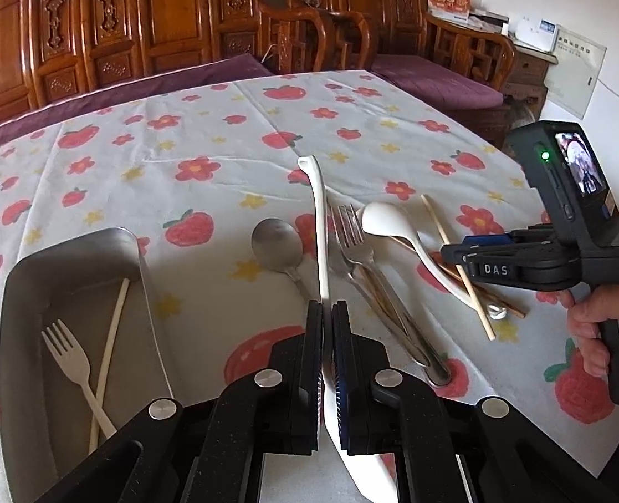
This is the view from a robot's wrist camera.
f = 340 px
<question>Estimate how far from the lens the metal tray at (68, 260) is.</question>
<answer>The metal tray at (68, 260) appears at a camera distance of 0.225 m.</answer>
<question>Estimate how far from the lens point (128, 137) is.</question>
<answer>Point (128, 137) appears at a camera distance of 0.446 m.</answer>
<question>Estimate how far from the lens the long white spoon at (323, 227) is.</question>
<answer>The long white spoon at (323, 227) appears at a camera distance of 0.156 m.</answer>
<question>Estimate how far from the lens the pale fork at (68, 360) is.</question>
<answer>The pale fork at (68, 360) appears at a camera distance of 0.194 m.</answer>
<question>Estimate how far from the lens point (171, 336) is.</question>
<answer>Point (171, 336) appears at a camera distance of 0.234 m.</answer>
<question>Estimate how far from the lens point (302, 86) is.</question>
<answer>Point (302, 86) appears at a camera distance of 0.611 m.</answer>
